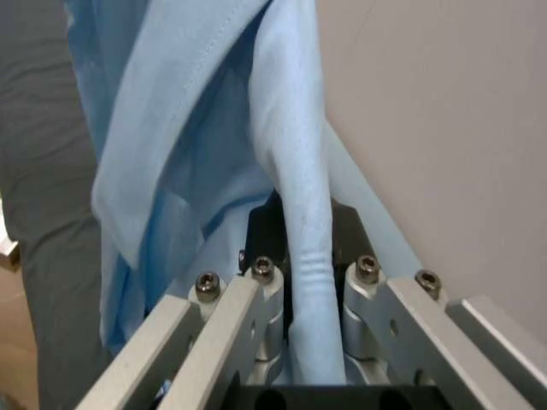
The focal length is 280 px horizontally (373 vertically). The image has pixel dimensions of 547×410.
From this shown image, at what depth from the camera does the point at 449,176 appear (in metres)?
0.598

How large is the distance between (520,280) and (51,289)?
3.038 feet

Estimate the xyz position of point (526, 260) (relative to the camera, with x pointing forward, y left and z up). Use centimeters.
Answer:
(53.7, -50.0, -7.8)

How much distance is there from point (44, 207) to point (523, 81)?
0.959 meters

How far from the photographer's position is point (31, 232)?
55.7 cm

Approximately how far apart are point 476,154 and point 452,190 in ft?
0.238

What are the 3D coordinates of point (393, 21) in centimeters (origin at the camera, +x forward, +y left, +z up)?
(61.2, -27.3, 30.9)

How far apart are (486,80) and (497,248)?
0.838 feet

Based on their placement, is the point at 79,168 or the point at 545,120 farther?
the point at 79,168

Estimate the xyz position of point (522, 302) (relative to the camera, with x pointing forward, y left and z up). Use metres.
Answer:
(0.554, -0.510, -0.145)

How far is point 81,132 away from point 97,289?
13.63 inches

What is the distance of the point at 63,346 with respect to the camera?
49.9 cm

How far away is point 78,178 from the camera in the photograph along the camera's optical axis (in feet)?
2.179

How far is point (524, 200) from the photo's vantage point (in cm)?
51.8

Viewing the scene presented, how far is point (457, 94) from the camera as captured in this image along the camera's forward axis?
0.556 metres

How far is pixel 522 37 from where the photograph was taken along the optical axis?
47.3cm

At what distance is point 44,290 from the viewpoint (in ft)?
1.720

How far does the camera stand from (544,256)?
20.30 inches

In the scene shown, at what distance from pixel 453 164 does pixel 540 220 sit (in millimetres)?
161
